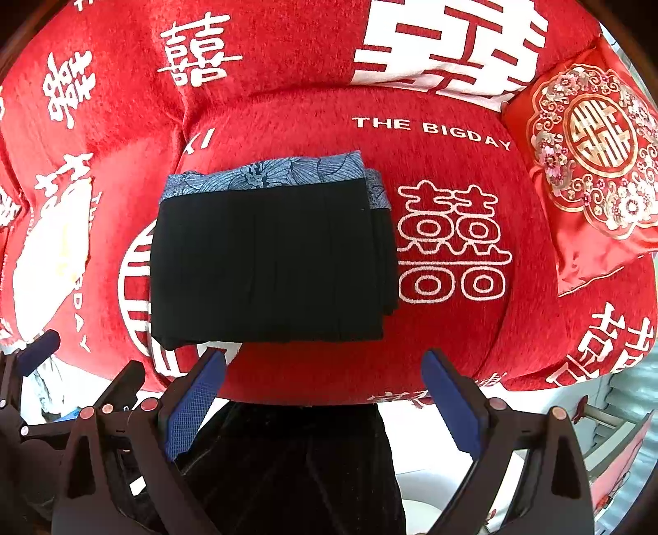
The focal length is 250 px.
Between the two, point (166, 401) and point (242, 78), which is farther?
point (242, 78)

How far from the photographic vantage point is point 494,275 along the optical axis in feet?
0.976

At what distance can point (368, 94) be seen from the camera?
1.218 ft

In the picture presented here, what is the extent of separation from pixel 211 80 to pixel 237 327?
40.7 centimetres

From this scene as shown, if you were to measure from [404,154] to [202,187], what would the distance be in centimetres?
28.6

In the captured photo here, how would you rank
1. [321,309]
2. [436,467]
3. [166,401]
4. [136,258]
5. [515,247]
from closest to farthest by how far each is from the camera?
[166,401] → [321,309] → [515,247] → [136,258] → [436,467]

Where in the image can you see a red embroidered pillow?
(588, 165)

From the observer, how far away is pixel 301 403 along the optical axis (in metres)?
0.336

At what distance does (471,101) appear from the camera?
362 millimetres

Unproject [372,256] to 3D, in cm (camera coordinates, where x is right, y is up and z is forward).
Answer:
(4.7, 2.3, 23.6)

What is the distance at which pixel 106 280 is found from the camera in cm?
33.5

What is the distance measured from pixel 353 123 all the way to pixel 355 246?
254mm

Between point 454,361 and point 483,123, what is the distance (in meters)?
0.445

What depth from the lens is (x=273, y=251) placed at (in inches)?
9.58

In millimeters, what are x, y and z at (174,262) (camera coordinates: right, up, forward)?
(-166, 20, 247)

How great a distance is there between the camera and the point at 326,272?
238mm

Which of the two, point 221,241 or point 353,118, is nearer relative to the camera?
point 221,241

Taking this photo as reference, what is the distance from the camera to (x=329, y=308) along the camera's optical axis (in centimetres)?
23.6
